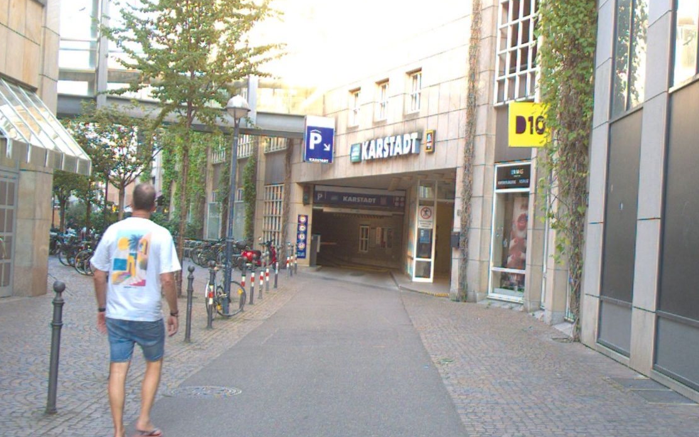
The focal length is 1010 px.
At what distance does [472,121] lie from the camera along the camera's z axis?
25.3m

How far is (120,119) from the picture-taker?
103 ft

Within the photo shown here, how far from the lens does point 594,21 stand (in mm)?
15907

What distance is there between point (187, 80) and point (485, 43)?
7418 mm

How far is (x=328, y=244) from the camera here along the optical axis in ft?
150

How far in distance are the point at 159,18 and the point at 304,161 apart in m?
12.1

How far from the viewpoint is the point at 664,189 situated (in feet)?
37.2

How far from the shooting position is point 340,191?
39.5 metres

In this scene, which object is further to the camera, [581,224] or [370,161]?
[370,161]

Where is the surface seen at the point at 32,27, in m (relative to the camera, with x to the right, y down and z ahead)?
(-5.99, -3.44, 19.42)

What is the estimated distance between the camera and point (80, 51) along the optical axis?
3688 centimetres

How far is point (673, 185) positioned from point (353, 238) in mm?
36317

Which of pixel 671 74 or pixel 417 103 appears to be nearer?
pixel 671 74

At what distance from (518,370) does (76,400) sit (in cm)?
510

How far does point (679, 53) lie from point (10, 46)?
12055 mm

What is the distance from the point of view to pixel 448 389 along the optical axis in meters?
10.2

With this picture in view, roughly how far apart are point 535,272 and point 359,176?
11853mm

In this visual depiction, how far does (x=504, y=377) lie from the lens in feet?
36.5

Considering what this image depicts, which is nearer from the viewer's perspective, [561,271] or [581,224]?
[581,224]

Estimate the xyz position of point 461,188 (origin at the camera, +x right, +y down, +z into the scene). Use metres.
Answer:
(2.86, -0.73, 25.87)

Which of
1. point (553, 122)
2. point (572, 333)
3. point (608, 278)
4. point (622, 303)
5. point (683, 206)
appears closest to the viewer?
point (683, 206)

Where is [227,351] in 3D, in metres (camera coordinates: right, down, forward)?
(-1.67, 1.74, 13.92)

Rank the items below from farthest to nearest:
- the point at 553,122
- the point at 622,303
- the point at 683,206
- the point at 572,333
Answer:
1. the point at 572,333
2. the point at 553,122
3. the point at 622,303
4. the point at 683,206
